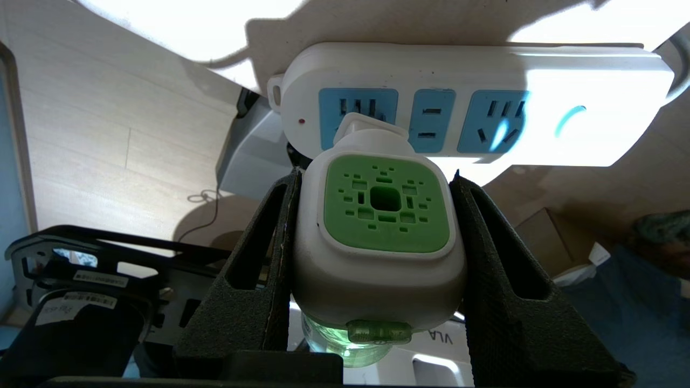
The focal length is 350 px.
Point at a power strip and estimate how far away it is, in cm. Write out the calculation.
Position in the image: (550, 105)
Edge pixels: (469, 162), (471, 46)
Span in pixels = √((471 − 469)² + (162 − 46)²) = 116 px
Real span ≈ 5.9 cm
Depth = focal length × real span / span in pixels = 350 × 5.9 / 116 = 17.8 cm
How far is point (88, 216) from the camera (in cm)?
146.3
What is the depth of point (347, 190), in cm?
9.6
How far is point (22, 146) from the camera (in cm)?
119.2
